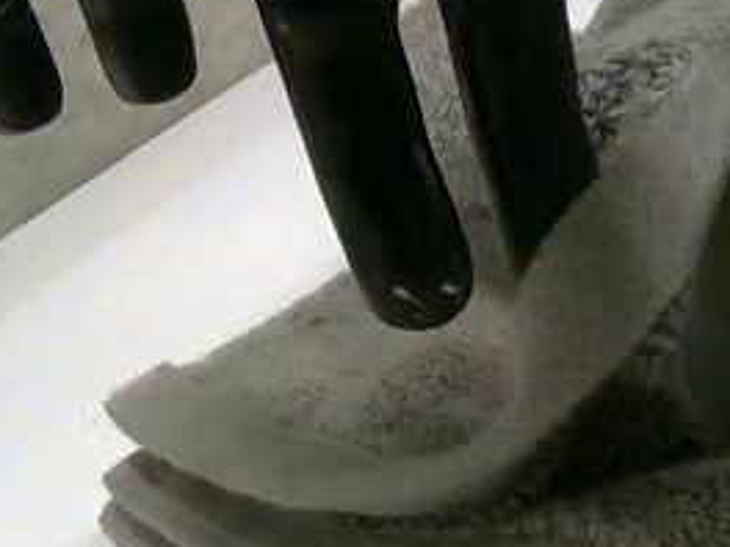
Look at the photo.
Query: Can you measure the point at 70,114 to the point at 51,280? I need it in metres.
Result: Approximately 0.199 m.
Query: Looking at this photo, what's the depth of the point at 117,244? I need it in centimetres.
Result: About 51.9 cm from the camera.
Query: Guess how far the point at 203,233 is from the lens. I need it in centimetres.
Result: Roughly 47.4 cm.
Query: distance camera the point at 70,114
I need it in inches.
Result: The camera is 27.1 in from the point at 70,114.
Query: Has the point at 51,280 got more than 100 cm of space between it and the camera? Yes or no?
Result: No.
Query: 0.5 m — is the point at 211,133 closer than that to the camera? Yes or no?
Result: No.
